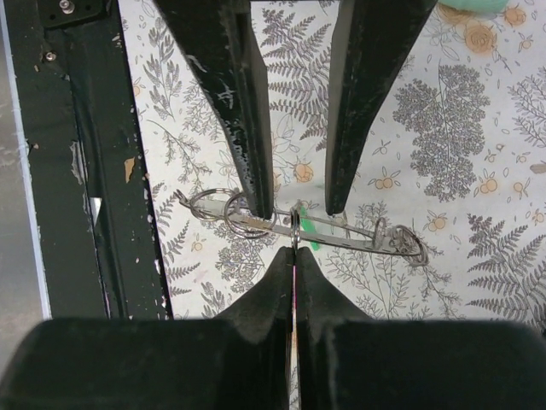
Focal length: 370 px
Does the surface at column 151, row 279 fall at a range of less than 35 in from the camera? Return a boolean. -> True
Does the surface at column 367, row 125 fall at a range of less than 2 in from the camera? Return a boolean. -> False
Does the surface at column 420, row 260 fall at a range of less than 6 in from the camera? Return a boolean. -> False
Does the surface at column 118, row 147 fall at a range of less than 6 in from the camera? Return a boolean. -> False
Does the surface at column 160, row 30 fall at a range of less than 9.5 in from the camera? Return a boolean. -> False
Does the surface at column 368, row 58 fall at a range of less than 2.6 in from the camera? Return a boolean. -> False
